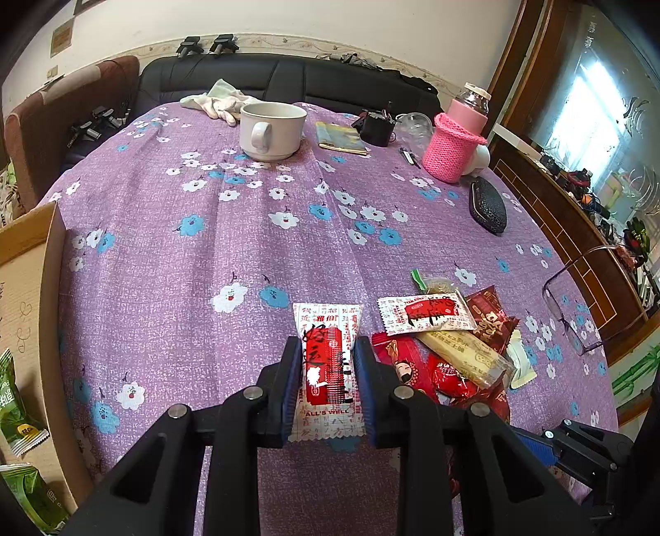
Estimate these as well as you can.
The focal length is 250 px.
What is the direct line distance between pixel (239, 367) and pixel (269, 412)? In cm, please. Round it. Write numbers in words.
seven centimetres

At what distance from the camera does pixel (269, 412) appear? In cm, please. Round it. Write numbers in words.
seven centimetres

checking depth order, pixel (239, 367) or pixel (480, 117) nearer the camera?
pixel (239, 367)

